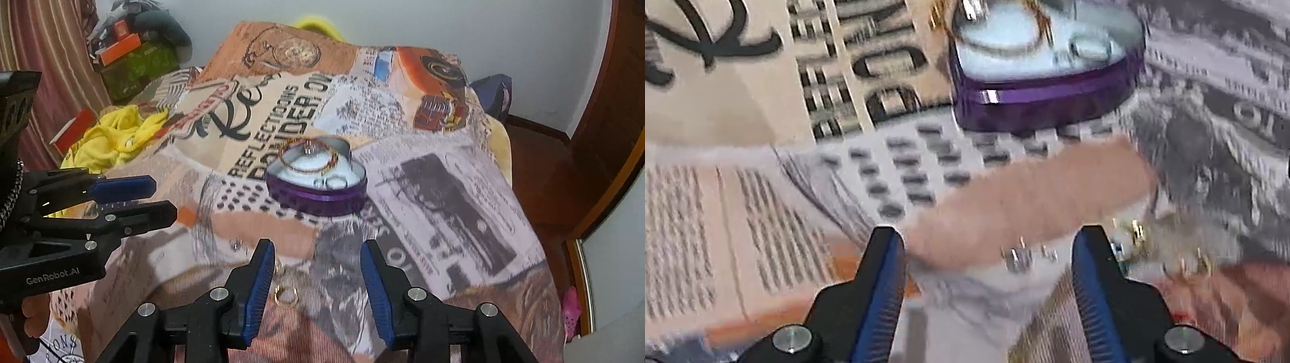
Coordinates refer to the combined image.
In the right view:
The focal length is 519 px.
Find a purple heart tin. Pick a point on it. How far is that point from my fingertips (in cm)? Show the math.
Where the fingertips would meet: pixel (990, 247), depth ≈ 13.1 cm
Purple heart tin: pixel (1047, 96), depth ≈ 22.7 cm
Ahead = object depth - fingertip depth = 22.7 - 13.1 = 9.6 cm
Right of the fingertips ≈ 2.5 cm
Down from the fingertips ≈ -4.2 cm
Distance = √(ahead² + right² + down²) = √(9.6² + 2.5² + (-4.2)²) = 10.8 cm
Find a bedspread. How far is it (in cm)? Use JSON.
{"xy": [670, 210], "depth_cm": 16.5}
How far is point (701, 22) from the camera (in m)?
0.266
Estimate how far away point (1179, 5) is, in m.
0.322
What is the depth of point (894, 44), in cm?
28.4
